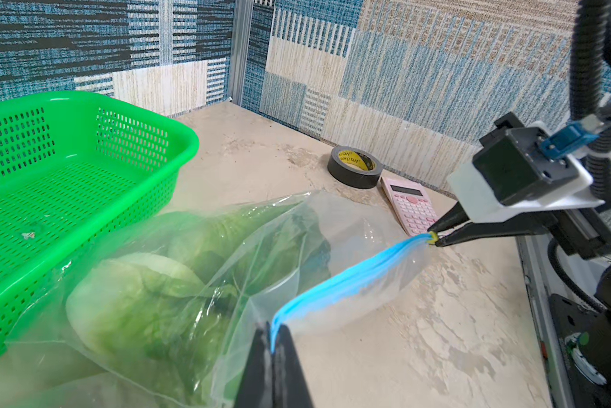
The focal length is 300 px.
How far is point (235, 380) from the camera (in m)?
0.240
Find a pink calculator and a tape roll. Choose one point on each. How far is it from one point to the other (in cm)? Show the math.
Pink calculator: pixel (409, 196), depth ≈ 56.3 cm
Tape roll: pixel (364, 177), depth ≈ 57.0 cm
Difference across the image ≈ 8.8 cm
Depth difference = 57.0 - 56.3 = 0.7 cm
Distance = √(difference across the image² + depth difference²) = √(8.8² + 0.7²) = 8.8 cm
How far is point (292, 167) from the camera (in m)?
0.601
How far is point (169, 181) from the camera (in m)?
0.388
